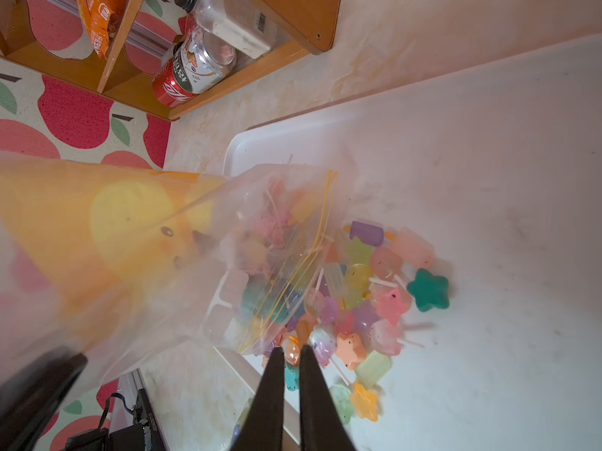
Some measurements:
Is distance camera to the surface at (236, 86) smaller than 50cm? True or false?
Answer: true
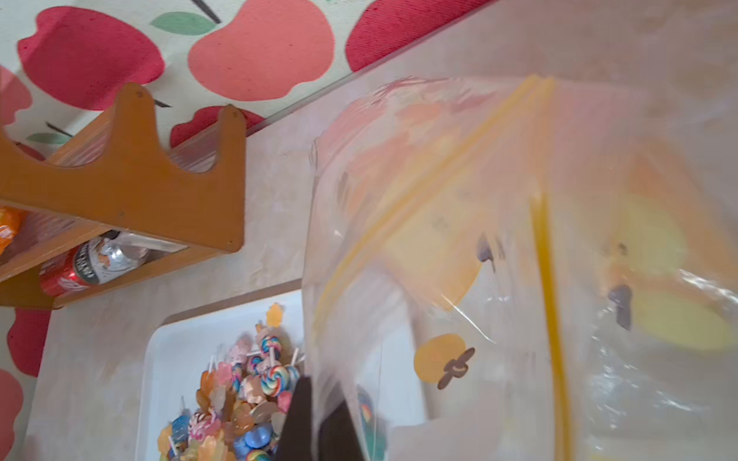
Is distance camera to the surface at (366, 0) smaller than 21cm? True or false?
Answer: false
